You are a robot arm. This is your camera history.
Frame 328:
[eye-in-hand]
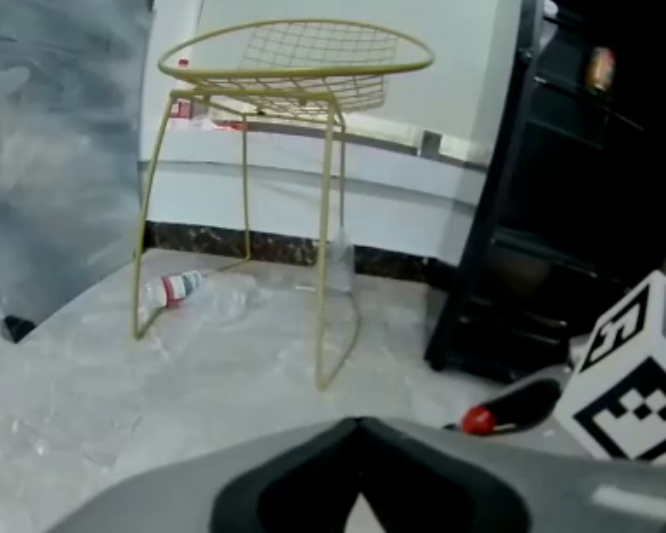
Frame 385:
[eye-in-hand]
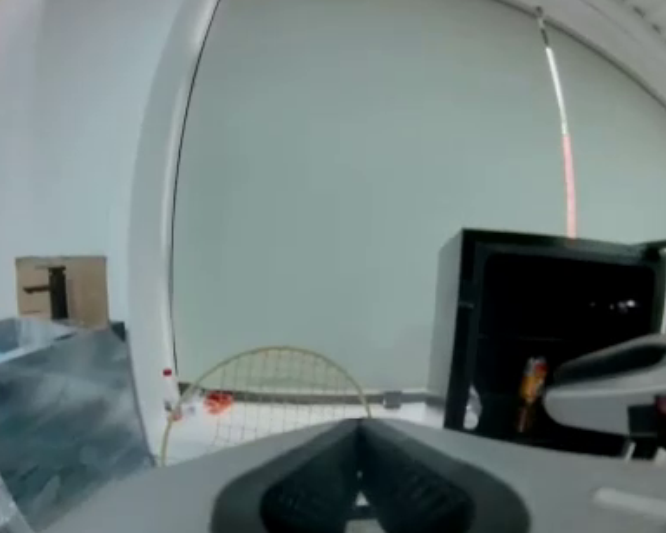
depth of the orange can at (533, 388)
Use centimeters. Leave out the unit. 51.6
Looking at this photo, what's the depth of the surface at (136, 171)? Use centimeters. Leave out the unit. 69.5
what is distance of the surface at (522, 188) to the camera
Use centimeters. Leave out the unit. 91.4
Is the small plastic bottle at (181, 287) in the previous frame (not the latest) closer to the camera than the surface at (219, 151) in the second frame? Yes
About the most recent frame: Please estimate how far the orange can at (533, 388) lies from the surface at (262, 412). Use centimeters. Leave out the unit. 94.3
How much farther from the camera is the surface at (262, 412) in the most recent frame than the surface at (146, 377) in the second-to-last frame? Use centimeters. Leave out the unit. 58.9
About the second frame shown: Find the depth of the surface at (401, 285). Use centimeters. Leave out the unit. 91.9
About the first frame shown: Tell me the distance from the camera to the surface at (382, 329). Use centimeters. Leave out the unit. 57.2
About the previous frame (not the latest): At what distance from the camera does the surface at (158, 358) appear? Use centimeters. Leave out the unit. 38.6
